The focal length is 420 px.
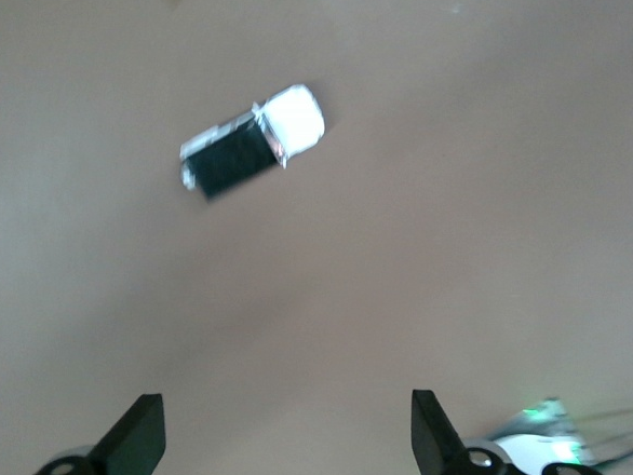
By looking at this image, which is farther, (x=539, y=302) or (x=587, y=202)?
(x=539, y=302)

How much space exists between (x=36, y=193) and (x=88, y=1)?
17.1cm

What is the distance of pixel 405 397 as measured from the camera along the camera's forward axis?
0.519 m

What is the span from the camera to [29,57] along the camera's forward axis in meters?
0.341

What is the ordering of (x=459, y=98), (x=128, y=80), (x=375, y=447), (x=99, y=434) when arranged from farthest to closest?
(x=375, y=447) > (x=99, y=434) > (x=459, y=98) > (x=128, y=80)

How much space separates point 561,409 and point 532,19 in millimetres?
488

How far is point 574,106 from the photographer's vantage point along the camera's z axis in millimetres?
415

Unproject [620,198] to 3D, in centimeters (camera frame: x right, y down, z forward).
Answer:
(33.5, -4.4, 45.8)

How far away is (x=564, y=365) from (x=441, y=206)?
0.293 meters

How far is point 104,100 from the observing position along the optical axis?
1.178ft

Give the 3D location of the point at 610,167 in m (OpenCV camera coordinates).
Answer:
(0.314, -0.074, 0.444)

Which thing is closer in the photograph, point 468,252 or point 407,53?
point 407,53

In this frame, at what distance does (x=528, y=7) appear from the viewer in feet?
1.238

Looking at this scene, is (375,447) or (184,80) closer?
(184,80)

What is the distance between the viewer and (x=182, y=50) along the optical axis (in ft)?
1.161

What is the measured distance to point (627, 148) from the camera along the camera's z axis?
0.439 metres

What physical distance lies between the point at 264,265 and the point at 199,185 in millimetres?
103

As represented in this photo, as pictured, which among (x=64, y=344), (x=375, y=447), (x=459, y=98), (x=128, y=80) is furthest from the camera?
(x=375, y=447)

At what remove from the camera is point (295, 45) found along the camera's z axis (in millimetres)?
364

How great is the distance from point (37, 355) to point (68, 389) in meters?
0.051

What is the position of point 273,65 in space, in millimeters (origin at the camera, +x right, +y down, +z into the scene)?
(-37, -151, 367)

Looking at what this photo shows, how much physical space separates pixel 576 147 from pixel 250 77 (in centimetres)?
33.6

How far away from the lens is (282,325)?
459mm
